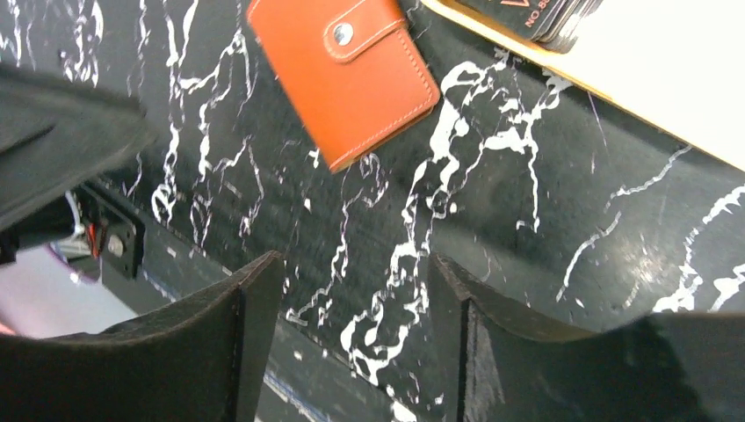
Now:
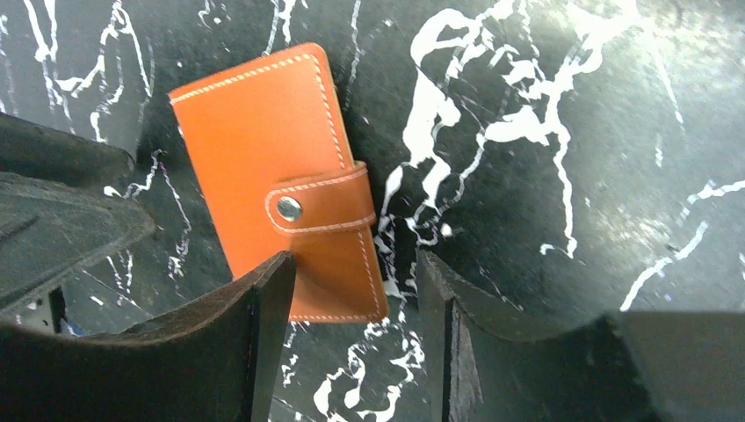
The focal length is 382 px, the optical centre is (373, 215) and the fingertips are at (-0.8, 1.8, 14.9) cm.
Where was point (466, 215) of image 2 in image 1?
[468, 198]
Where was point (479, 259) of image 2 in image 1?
[474, 230]
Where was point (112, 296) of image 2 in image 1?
[185, 249]
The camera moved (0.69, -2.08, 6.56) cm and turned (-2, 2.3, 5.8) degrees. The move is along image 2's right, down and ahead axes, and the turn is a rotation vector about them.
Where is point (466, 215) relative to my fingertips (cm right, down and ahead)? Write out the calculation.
In image 1: (468, 198)
Lens distortion: small
With the camera's turn undone = (468, 198) rotated by (2, -2.3, -5.8) degrees = (449, 176)
Disparity in y = 176 - 215 = -39 px
Pixels from centre = 176 - 215 = -39 px
Depth = (focal length · move down - pixels from centre · move ahead) / disparity = (382 · (-2.08) - (-39) · 6.56) / (-39) = (-794.56 - (-255.84)) / (-39) = -538.72 / (-39) = 13.8 cm
Right of the camera = (x - centre x) · depth / focal length = (466 - 373) · 13.8 / 382 = 3.4 cm
Down from the camera = (y - centre y) · depth / focal length = (215 - 215) · 13.8 / 382 = 0.0 cm
From the fingertips = (right, down, depth) - fingertips = (3.4, 0.0, 13.8) - (-0.8, 1.8, 14.9) = (4.2, -1.8, -1.1) cm
Between the fingers? no
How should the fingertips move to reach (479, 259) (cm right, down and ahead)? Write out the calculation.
In image 1: (474, 230)
Lens distortion: small
With the camera's turn undone = (474, 230) rotated by (2, -2.3, -5.8) degrees = (458, 207)
Disparity in y = 207 - 259 = -52 px
Pixels from centre = 207 - 215 = -8 px
Depth = (focal length · move down - pixels from centre · move ahead) / disparity = (382 · (-2.08) - (-8) · 6.56) / (-52) = (-794.56 - (-52.48)) / (-52) = -742.08 / (-52) = 14.3 cm
Right of the camera = (x - centre x) · depth / focal length = (479 - 373) · 14.3 / 382 = 4.0 cm
Down from the camera = (y - centre y) · depth / focal length = (259 - 215) · 14.3 / 382 = 1.6 cm
From the fingertips = (right, down, depth) - fingertips = (4.0, 1.6, 14.3) - (-0.8, 1.8, 14.9) = (4.8, -0.2, -0.6) cm
Between the fingers? maybe
